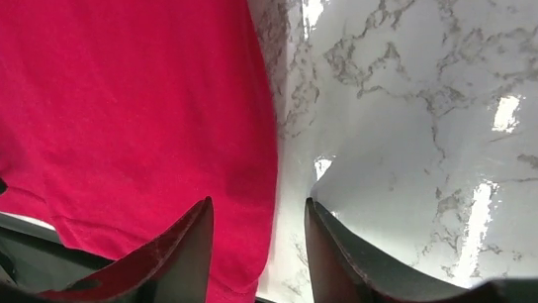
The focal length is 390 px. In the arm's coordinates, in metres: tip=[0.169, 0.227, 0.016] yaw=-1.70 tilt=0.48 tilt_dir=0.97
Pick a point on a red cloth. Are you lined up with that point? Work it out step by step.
Red cloth: pixel (108, 72)
Going straight down, the gripper lands at: (264, 200)
Offset right in the image ≈ -0.066 m
Offset up in the image ≈ 0.042 m
Image right, in the arm's axes = (cos(yaw), sin(yaw)) = (cos(-1.70), sin(-1.70)) = (-0.129, -0.992)
Image up, in the arm's axes = (-sin(yaw), cos(yaw)) = (0.992, -0.129)
Move = offset right × image right + offset up × image up = -0.066 × (-0.129, -0.992) + 0.042 × (0.992, -0.129) = (0.050, 0.060) m
New position = tip + move = (0.169, 0.227) + (0.050, 0.060) = (0.219, 0.287) m
Distance to move = √(0.050² + 0.060²) = 0.078 m
Lined up (within 0.02 m)? 0.078 ≥ 0.02, so no
